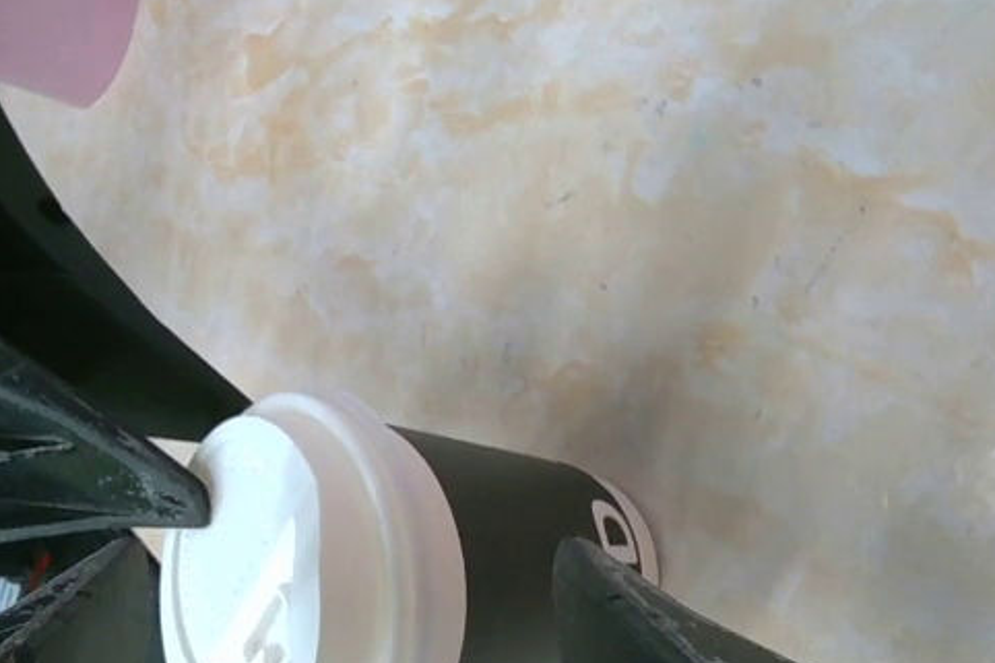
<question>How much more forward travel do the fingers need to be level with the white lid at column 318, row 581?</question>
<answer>0.011 metres</answer>
